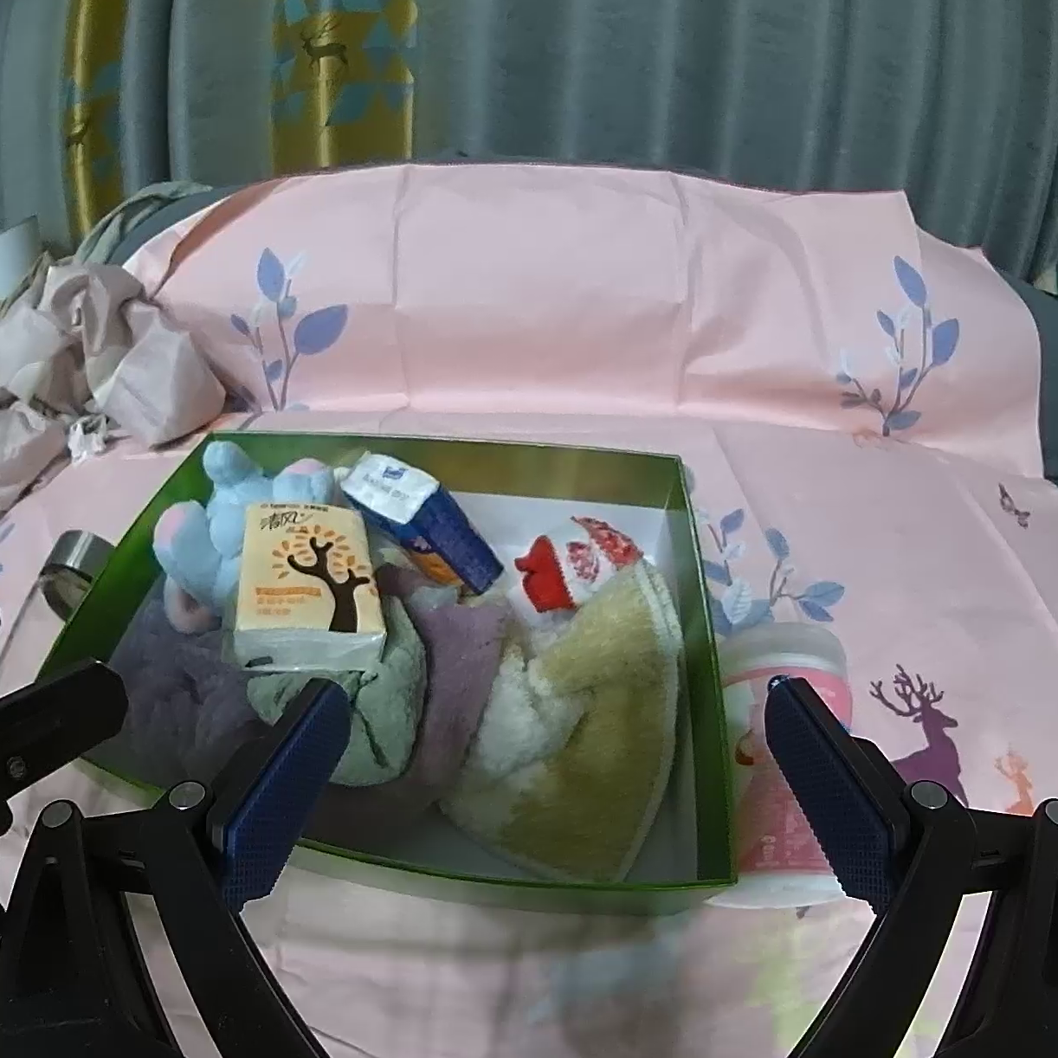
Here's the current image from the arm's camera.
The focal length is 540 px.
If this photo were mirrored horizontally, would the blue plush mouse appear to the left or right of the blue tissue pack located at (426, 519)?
Right

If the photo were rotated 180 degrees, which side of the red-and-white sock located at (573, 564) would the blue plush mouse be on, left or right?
Right

